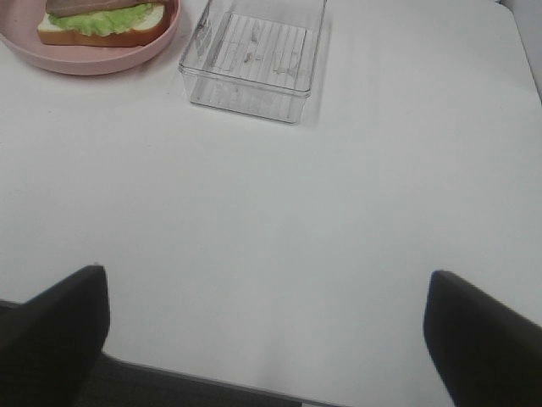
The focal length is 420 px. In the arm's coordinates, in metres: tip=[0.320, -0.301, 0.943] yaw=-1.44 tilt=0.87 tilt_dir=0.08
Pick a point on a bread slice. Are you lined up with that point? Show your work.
Bread slice: pixel (155, 23)
Going straight down, the gripper lands at: (246, 374)
Error right in the image: about -0.112 m
Error up in the image: about 0.364 m
Image right, in the arm's axes = (cos(yaw), sin(yaw)) = (cos(-1.44), sin(-1.44)) = (0.130, -0.991)
Image up, in the arm's axes = (-sin(yaw), cos(yaw)) = (0.991, 0.130)
Move = error right * image right + error up * image up = -0.112 * (0.130, -0.991) + 0.364 * (0.991, 0.130) = (0.346, 0.158) m
New position = tip + move = (0.320, -0.301) + (0.346, 0.158) = (0.666, -0.143) m
Length of the move = sqrt(0.346^2 + 0.158^2) = 0.380 m
Lined up (within 0.02 m)? 0.380 >= 0.02, so no
